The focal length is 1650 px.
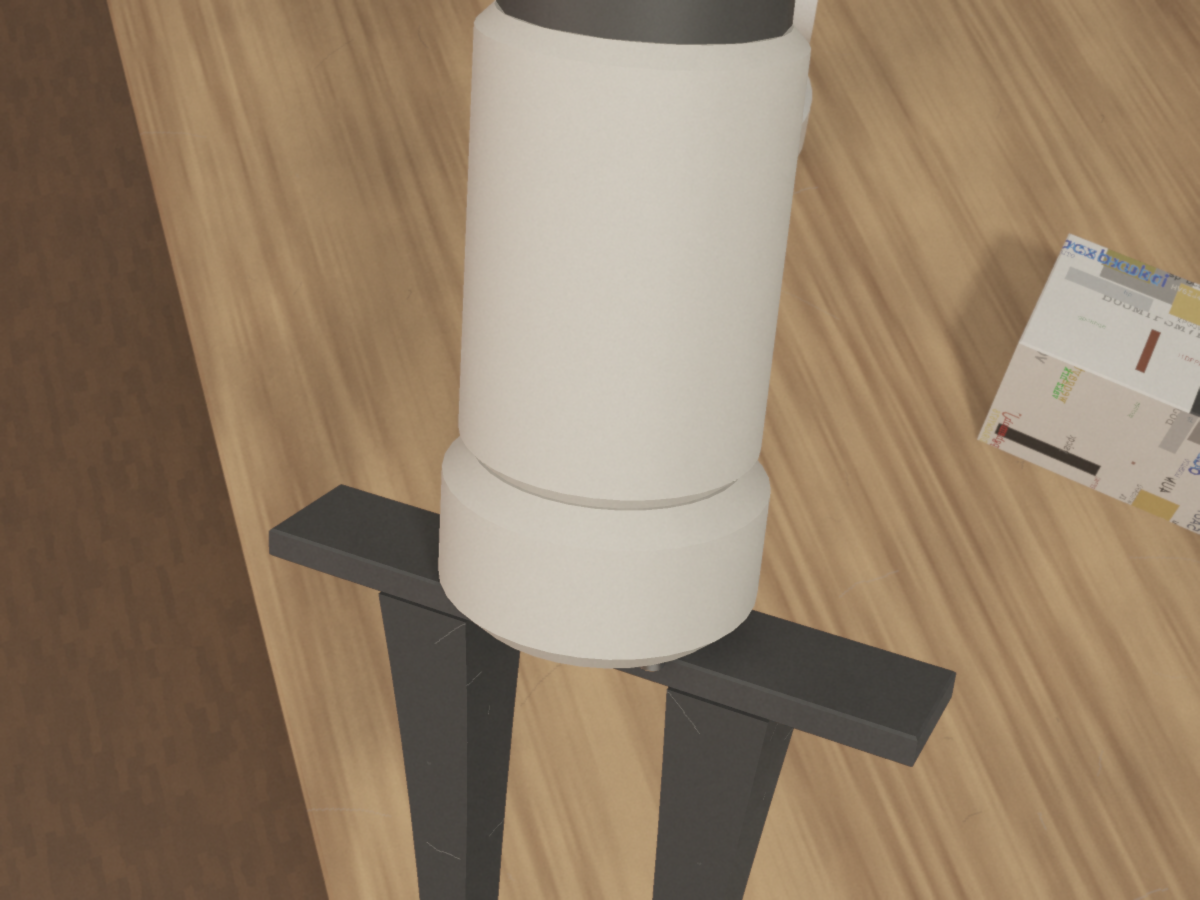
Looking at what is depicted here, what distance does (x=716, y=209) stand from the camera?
244 millimetres

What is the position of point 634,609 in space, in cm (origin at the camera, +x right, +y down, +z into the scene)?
(0.6, 2.6, 26.7)

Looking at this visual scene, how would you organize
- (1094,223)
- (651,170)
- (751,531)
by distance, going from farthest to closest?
(1094,223) → (751,531) → (651,170)

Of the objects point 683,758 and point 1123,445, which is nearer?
point 683,758

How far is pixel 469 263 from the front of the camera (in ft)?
0.86

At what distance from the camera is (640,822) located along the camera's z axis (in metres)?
0.64

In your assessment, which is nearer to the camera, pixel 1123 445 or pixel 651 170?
pixel 651 170

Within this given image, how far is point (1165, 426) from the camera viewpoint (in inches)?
25.90

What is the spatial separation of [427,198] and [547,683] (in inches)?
10.03

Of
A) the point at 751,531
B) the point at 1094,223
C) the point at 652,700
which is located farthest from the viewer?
the point at 1094,223

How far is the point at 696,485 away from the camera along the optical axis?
0.866ft

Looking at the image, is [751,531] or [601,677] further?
[601,677]

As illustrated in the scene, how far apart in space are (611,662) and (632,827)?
0.38 metres

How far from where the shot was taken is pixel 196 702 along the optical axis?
5.039 feet

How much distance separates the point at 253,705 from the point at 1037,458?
3.265ft

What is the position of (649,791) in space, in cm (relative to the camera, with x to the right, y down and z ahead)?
(1.9, 13.4, 64.4)

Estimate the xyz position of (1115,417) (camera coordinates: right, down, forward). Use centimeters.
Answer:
(20.9, -1.3, 66.8)

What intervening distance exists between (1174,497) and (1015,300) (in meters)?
0.12

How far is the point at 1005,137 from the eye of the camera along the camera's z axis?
814mm

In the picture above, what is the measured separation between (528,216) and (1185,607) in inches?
20.47

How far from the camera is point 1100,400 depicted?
66.4 cm

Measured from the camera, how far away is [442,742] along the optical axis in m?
0.32

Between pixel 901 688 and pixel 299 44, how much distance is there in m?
0.64
